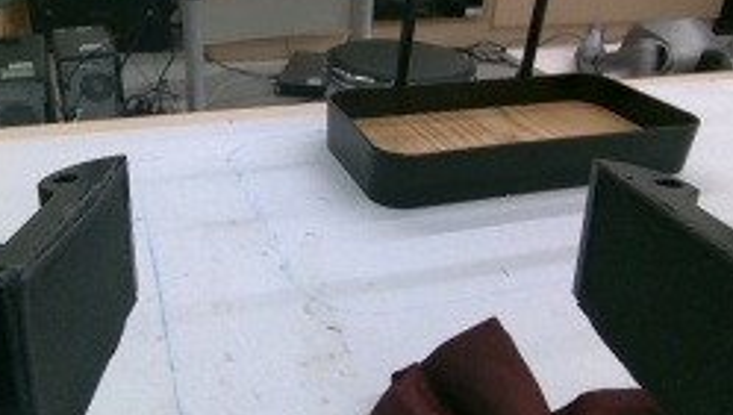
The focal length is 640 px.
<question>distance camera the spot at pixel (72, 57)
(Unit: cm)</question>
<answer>149.6 centimeters</answer>
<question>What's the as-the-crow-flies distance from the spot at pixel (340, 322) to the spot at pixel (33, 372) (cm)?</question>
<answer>18.4 centimeters</answer>
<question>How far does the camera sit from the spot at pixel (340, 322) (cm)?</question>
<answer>24.6 centimeters</answer>
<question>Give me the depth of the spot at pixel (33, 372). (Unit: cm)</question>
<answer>6.6 centimeters</answer>
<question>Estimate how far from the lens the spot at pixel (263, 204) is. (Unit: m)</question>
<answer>0.318 meters</answer>
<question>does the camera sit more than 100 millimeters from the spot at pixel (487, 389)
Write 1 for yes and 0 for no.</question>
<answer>1</answer>
